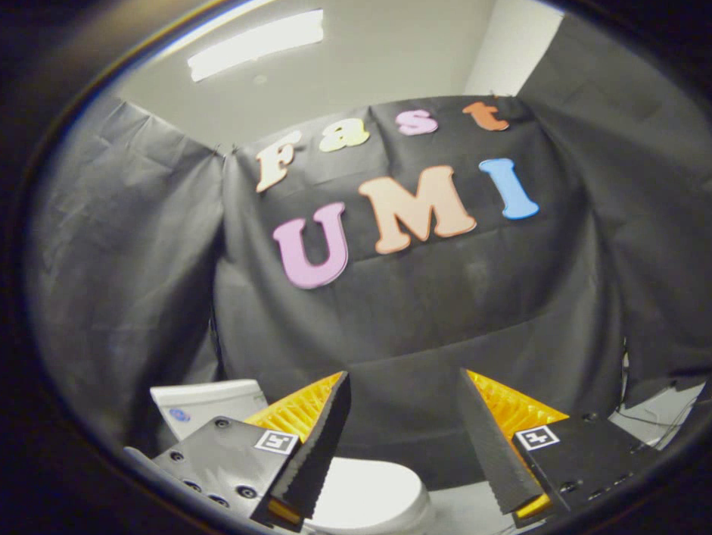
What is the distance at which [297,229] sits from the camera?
892 millimetres

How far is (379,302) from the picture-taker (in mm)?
742

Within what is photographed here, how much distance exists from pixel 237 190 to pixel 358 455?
1.336 meters

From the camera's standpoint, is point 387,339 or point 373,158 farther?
point 373,158

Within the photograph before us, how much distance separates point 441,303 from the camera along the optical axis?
0.688 m

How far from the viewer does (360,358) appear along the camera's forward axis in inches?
27.76

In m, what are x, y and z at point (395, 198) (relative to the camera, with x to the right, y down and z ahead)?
(0.124, -0.265, 0.796)

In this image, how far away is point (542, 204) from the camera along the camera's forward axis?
676mm

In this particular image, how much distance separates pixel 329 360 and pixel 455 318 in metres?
0.415

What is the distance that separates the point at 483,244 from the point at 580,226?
0.447 metres

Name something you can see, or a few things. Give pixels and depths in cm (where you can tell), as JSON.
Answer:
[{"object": "cloth wall", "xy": [432, 314], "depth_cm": 68.7}, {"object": "white toilet tank", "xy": [221, 397], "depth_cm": 46.0}, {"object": "closed toilet lid", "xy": [371, 492]}]

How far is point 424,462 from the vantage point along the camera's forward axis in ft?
1.747

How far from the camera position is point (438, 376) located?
62.4 cm

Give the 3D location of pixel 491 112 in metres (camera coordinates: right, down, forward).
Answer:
(0.588, -0.883, 0.836)

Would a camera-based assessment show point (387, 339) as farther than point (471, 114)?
No

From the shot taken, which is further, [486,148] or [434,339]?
[486,148]

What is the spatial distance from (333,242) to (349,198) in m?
0.192

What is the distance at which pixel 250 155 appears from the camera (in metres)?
1.098
